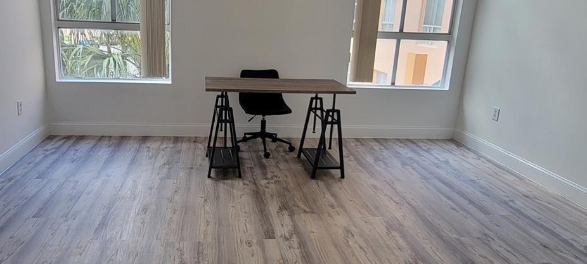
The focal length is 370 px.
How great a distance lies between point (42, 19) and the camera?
10.9 feet

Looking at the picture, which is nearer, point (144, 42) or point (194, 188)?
point (194, 188)

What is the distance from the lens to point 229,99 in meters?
3.95

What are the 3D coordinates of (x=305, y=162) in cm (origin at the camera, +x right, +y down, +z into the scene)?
(7, 28, 362)

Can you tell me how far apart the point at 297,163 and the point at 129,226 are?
1752 mm

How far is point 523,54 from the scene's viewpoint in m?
3.70

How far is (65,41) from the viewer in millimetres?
3557

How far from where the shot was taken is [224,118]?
3527mm

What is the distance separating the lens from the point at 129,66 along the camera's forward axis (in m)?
3.78

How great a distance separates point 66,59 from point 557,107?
14.9 feet

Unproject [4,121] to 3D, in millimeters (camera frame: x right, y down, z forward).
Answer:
(-2405, -87, 2750)

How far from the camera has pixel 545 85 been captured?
3.49 meters

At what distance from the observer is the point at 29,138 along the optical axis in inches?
126

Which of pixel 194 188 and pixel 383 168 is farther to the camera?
pixel 383 168

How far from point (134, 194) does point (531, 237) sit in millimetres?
2655

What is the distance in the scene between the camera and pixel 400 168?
12.0ft

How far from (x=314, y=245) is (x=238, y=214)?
1.84 feet

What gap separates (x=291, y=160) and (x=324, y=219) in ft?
3.71

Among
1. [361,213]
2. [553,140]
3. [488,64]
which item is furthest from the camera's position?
[488,64]

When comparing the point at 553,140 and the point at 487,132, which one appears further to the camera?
the point at 487,132

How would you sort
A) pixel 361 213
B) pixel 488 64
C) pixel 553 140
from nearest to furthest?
pixel 361 213
pixel 553 140
pixel 488 64

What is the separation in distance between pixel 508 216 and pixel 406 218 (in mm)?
751

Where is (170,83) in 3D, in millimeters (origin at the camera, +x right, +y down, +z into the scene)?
(-1348, -520, 3833)
